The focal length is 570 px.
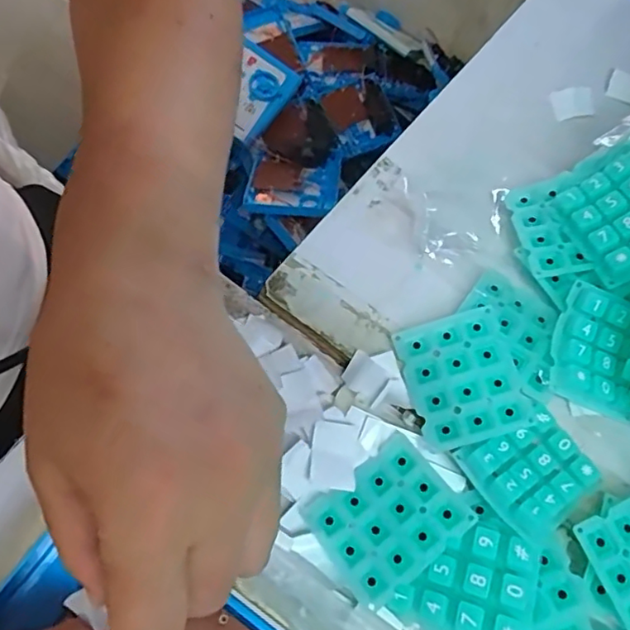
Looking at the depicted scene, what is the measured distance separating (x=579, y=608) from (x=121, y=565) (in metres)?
0.185

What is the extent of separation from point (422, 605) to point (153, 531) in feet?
0.442

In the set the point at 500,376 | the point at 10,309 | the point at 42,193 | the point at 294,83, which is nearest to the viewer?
the point at 500,376

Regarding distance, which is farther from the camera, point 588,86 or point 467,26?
point 467,26

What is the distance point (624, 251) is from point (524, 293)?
49mm

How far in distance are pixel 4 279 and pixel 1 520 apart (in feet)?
0.451

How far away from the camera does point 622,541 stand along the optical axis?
0.787 ft

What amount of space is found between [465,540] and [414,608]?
35 millimetres

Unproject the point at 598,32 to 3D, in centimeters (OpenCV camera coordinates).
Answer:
(19.3, -19.3, 38.8)

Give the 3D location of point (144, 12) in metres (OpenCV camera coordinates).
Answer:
(-0.072, -0.128, 0.241)

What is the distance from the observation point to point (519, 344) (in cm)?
28.2

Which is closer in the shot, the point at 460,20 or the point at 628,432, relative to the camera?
the point at 628,432

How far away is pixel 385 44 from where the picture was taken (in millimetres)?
1052

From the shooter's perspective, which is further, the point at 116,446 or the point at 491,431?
the point at 491,431

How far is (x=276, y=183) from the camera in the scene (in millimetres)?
847

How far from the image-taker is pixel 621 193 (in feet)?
0.925

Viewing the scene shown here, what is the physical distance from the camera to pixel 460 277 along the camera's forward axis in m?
0.302

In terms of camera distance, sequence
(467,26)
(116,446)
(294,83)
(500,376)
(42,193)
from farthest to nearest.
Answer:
(467,26) > (294,83) > (42,193) > (500,376) > (116,446)

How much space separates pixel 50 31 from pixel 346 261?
2.176 ft

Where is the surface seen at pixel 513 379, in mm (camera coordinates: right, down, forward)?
(92, 30, 265)

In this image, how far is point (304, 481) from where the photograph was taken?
26.1 cm

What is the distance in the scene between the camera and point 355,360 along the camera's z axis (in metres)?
0.279

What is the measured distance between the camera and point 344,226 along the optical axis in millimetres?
312
